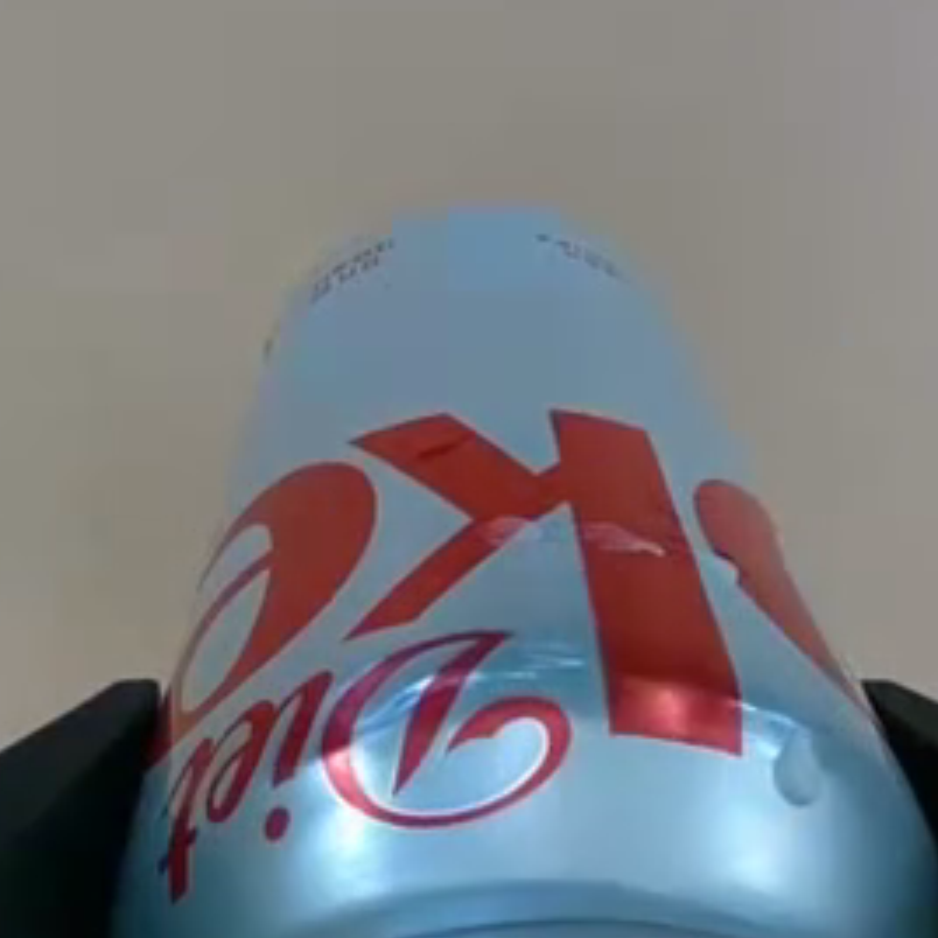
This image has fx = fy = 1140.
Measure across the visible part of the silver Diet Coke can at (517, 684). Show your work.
Real size ≈ 5.1 cm
Edges: (169, 684), (855, 684)
Size in pixels = 855 - 169 = 686 px
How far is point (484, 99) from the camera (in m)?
0.222
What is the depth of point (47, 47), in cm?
21.0
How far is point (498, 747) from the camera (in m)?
0.068
